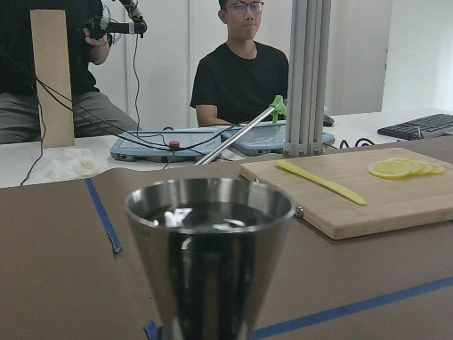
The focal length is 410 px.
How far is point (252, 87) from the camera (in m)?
1.870
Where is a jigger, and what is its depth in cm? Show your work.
Pixel: (209, 263)
Endpoints: (141, 259), (277, 259)
Span in pixels = 277 - 141 = 136 px
Actual span: about 3.6 cm
Depth = focal length * actual span / span in pixels = 410 * 3.6 / 136 = 10.9 cm
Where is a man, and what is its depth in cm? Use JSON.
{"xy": [238, 79], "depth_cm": 185.9}
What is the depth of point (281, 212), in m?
0.121
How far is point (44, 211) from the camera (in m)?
0.541
